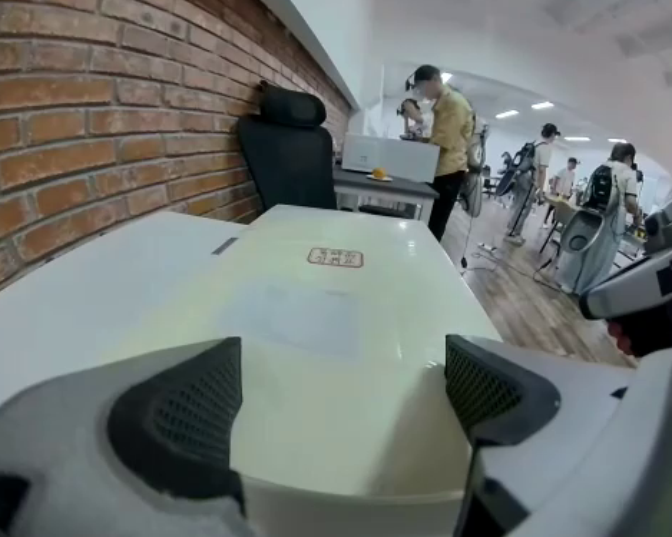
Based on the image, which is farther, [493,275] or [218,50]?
[493,275]

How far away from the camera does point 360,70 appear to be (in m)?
1.67

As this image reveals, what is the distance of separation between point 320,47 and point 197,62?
2.454 feet

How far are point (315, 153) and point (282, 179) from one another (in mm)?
254

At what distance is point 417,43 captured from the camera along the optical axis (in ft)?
5.74

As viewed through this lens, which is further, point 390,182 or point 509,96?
point 509,96

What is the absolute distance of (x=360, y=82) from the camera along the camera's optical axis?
179.0 centimetres

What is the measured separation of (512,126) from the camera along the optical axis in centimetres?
333.4

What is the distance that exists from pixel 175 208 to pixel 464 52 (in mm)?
3470

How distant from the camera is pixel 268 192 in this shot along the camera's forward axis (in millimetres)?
726

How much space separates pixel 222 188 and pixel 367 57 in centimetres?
260.7

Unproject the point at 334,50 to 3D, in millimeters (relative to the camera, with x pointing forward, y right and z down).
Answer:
(896, -27, -1264)

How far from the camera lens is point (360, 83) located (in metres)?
1.81

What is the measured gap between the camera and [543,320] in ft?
4.09

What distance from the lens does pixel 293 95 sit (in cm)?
72.3

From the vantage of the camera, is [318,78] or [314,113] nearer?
[314,113]

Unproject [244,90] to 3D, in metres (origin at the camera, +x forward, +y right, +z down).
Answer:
(0.579, -0.334, -0.608)

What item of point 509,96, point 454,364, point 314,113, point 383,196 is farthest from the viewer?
point 509,96

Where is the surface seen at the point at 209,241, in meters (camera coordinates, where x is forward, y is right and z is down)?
(0.340, -0.214, -0.042)

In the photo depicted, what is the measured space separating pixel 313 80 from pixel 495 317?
203.5 centimetres

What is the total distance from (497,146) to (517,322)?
16.451 feet

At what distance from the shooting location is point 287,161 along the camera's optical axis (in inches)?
30.58

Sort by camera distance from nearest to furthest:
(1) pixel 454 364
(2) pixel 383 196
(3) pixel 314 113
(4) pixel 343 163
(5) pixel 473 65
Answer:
1. (1) pixel 454 364
2. (3) pixel 314 113
3. (2) pixel 383 196
4. (4) pixel 343 163
5. (5) pixel 473 65
